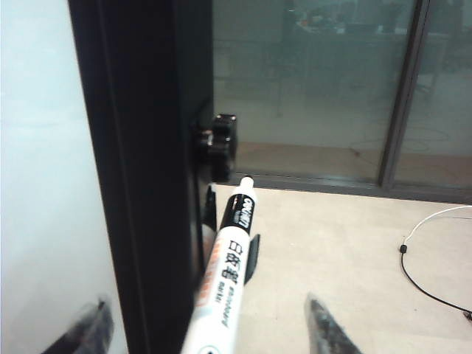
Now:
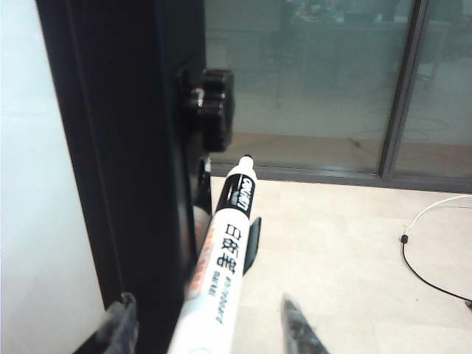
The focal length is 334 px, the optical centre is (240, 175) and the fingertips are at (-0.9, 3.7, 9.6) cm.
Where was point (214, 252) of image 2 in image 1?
[220, 265]
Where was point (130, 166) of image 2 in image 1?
[152, 191]
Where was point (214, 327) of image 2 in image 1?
[220, 329]
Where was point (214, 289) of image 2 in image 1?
[220, 297]
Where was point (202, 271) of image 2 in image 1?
[209, 282]
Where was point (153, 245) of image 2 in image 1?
[169, 258]
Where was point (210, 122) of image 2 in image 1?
[218, 160]
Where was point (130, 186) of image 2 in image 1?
[152, 208]
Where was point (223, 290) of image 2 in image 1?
[228, 298]
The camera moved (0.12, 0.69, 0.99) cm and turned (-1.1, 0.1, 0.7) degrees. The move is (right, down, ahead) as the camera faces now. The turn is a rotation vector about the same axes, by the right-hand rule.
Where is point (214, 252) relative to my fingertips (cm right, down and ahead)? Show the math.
Match in image 1: (220, 265)
Lens distortion: small
Without the rotation = (220, 265) rotated by (1.1, -0.1, -0.7) degrees = (221, 258)
Shift in x = 221 - 214 = 7 px, too small to triangulate
Depth ≈ 9.9 cm
Right of the camera = (x - centre x) * depth / focal length = (214 - 240) * 9.9 / 334 = -0.8 cm
Down from the camera = (y - centre y) * depth / focal length = (252 - 175) * 9.9 / 334 = 2.3 cm
Offset = (right, down, depth) - fingertips = (-0.8, 2.3, 9.9) - (-0.9, 3.7, 9.6) = (0.1, -1.4, 0.3) cm
Would closing now pinch that exact spot? maybe
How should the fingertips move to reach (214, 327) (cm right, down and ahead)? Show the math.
Match in image 1: (220, 329)
Lens distortion: small
Without the rotation = (220, 329) rotated by (1.1, -0.1, -0.7) degrees = (221, 322)
Shift in x = 221 - 214 = 7 px, too small to triangulate
Depth ≈ 8.1 cm
Right of the camera = (x - centre x) * depth / focal length = (214 - 240) * 8.1 / 334 = -0.6 cm
Down from the camera = (y - centre y) * depth / focal length = (327 - 175) * 8.1 / 334 = 3.7 cm
Offset = (right, down, depth) - fingertips = (-0.6, 3.7, 8.1) - (-0.9, 3.7, 9.6) = (0.3, 0.0, -1.5) cm
Would closing now pinch that exact spot? yes
